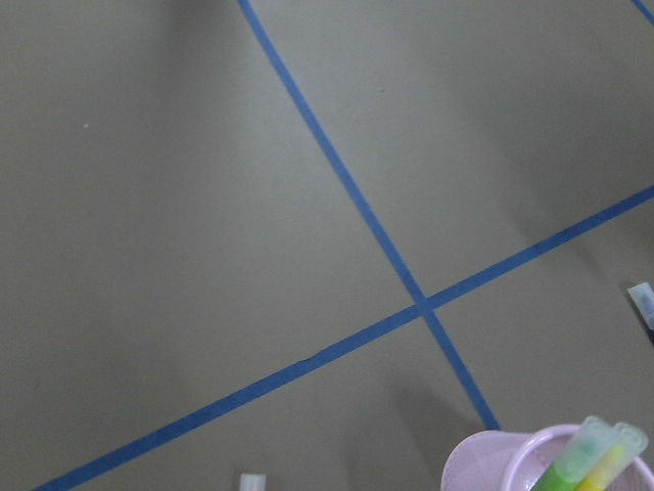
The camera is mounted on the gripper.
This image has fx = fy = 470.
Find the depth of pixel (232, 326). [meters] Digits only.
0.340
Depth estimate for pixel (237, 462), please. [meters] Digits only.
0.311
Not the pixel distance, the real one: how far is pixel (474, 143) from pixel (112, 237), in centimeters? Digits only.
30.8
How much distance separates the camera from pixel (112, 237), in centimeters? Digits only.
35.2
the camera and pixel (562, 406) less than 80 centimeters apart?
yes
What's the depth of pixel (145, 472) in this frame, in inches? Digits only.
11.9
